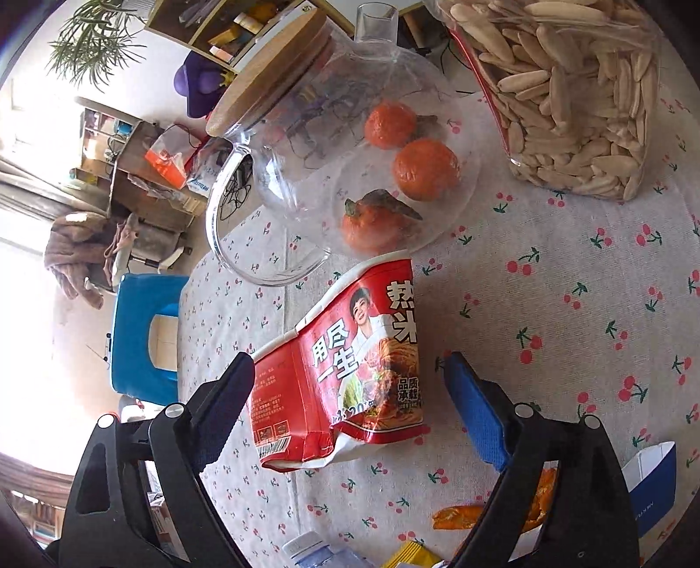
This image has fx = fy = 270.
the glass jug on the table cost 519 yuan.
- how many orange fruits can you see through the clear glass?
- there are three orange fruits.
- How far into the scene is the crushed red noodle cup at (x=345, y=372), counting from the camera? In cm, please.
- 10.7cm.
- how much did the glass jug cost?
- it cost 519 yuan.
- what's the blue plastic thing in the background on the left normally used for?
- probably sitting on
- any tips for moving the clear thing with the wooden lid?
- hold it by the handle and keep it upright, since it looks like glass and could break.
